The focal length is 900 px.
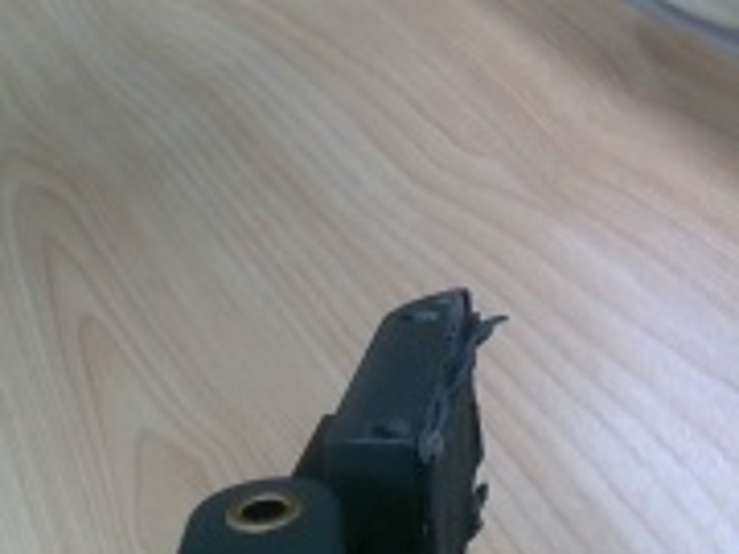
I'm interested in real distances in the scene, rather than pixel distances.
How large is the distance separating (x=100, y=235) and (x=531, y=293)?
0.17m

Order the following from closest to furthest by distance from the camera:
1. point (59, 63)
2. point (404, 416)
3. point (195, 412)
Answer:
1. point (404, 416)
2. point (195, 412)
3. point (59, 63)

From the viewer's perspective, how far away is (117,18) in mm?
430

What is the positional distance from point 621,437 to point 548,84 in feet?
0.44

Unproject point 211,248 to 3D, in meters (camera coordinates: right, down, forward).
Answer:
(-0.049, -0.009, 0.306)

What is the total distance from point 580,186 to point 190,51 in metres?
0.20

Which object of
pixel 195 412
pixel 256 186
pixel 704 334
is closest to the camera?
pixel 704 334

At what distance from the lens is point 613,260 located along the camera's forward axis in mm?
235

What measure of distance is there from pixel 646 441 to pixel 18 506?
17.7cm

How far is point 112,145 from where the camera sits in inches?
14.45

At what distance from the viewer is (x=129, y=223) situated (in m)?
0.33

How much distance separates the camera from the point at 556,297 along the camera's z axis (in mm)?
236

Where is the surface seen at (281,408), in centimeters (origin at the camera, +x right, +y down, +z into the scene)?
(-2.3, 3.6, 25.3)

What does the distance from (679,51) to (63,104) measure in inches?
9.95

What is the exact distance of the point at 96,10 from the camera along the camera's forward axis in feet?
1.46

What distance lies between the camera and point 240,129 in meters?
0.34

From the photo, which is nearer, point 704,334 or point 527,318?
point 704,334

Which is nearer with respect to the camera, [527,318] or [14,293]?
[527,318]

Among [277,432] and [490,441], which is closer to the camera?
[490,441]

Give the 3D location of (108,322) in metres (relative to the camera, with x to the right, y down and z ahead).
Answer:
(-0.079, 0.015, 0.304)

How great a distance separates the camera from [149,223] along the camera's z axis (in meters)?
0.33

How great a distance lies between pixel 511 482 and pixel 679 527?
4.2 centimetres

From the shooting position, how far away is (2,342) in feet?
1.05
